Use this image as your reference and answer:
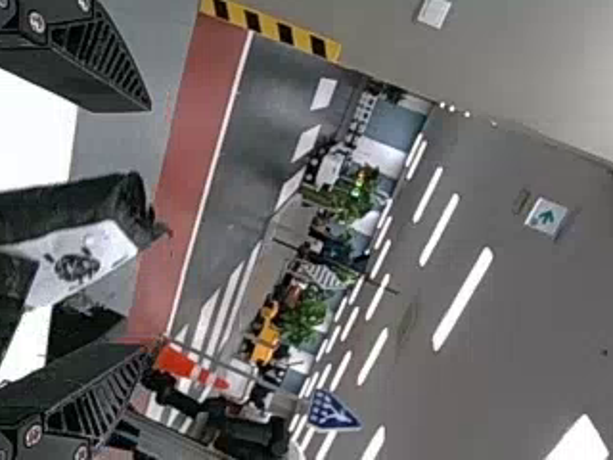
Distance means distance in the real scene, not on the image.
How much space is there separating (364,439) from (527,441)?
382.6 cm

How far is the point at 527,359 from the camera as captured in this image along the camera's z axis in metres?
2.865

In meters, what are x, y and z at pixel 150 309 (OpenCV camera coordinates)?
(-1.358, 0.692, 3.586)

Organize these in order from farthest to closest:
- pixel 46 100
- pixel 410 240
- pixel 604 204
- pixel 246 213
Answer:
pixel 410 240 → pixel 246 213 → pixel 604 204 → pixel 46 100

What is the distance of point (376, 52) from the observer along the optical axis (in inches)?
81.89

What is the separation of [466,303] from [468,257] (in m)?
0.731

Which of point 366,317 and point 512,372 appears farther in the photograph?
point 366,317

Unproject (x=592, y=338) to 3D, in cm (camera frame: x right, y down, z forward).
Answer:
(160.7, 60.8, 232.7)

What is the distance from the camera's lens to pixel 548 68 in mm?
1951

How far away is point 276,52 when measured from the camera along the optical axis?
4007 millimetres

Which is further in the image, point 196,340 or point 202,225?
point 196,340

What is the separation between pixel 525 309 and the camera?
3170 mm

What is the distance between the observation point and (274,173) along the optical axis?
239.37 inches

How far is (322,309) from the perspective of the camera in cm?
1195.9

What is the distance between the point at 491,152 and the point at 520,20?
4.167 meters

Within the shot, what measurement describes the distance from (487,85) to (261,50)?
7.125ft

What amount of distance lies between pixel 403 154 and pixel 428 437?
37.700ft

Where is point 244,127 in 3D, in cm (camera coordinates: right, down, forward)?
(-59.2, -97.7, 393.4)

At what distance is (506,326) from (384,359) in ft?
12.290

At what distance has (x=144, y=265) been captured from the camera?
10.161ft

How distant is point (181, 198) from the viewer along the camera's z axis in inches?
126.54

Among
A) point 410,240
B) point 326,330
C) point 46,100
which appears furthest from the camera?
point 326,330

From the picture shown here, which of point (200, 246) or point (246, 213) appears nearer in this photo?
point (200, 246)
